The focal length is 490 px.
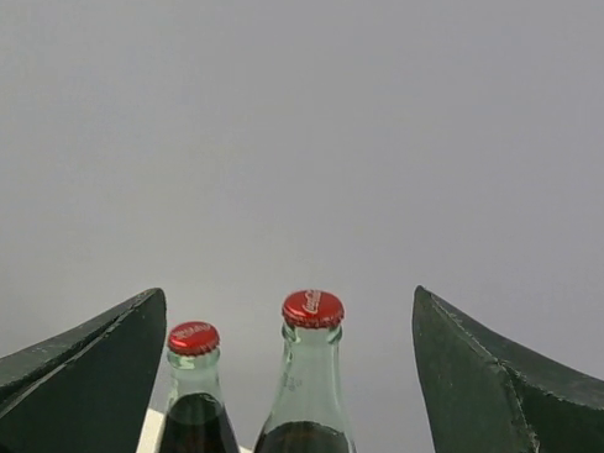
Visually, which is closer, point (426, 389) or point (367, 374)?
point (426, 389)

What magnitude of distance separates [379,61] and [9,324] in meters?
0.563

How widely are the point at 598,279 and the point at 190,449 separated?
0.417 metres

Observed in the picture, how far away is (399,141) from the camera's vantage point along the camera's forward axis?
476 mm

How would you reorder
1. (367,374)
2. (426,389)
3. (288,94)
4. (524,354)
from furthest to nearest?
(367,374), (288,94), (426,389), (524,354)

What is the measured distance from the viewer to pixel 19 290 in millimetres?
613

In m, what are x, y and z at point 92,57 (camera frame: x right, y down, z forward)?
(-0.223, -0.179, 0.518)

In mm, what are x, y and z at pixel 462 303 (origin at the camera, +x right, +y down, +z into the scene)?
(171, 82, 513)

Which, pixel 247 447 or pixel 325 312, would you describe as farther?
pixel 247 447

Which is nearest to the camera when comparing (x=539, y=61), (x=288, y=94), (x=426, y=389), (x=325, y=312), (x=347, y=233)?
(x=426, y=389)

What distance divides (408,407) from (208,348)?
385mm

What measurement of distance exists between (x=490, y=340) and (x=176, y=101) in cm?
47.3

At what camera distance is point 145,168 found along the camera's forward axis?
21.36 inches

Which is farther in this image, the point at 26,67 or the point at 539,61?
the point at 26,67

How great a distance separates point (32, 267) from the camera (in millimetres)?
602

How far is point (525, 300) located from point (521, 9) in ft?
0.914

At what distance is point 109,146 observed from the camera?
543mm

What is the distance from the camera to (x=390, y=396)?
56.7 cm

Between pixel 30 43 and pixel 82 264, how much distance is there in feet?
0.832

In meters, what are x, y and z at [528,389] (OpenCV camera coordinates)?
(0.034, 0.025, 0.073)

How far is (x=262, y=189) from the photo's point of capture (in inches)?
20.63

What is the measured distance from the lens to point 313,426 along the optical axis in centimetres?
23.5

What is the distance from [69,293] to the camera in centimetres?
60.2
